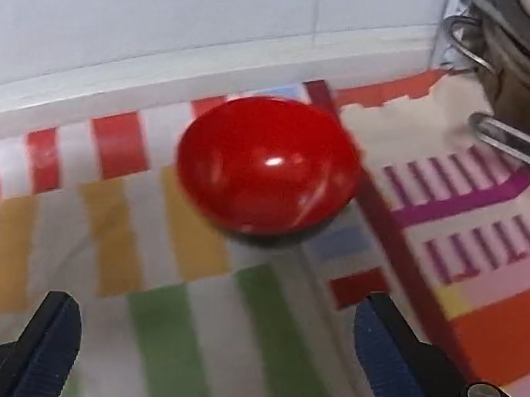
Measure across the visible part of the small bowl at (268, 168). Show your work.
Physical span ≈ 10.7 cm
Edges: (235, 100), (302, 233)
Apparent span = √((302 − 235)² + (233 − 100)²) = 149 px
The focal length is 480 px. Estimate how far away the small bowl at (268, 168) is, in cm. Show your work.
Depth = focal length × physical span / apparent span = 480 × 10.7 / 149 = 34.5 cm
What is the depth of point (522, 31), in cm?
30.7
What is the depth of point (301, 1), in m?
0.394
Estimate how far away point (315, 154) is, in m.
0.338
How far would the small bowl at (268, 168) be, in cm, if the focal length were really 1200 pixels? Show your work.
Depth = focal length × physical span / apparent span = 1200 × 10.7 / 149 = 86.2 cm
